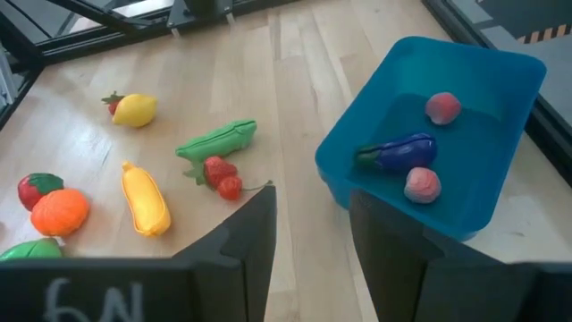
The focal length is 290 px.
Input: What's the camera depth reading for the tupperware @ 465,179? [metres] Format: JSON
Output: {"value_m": 0.265}
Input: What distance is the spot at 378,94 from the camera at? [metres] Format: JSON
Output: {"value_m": 0.296}
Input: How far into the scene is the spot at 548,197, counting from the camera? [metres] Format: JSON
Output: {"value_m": 0.242}
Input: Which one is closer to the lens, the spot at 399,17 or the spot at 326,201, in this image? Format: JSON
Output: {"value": "spot at 326,201"}
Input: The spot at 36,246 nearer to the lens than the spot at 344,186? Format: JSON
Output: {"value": false}
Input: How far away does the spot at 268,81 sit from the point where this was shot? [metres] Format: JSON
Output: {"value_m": 0.412}
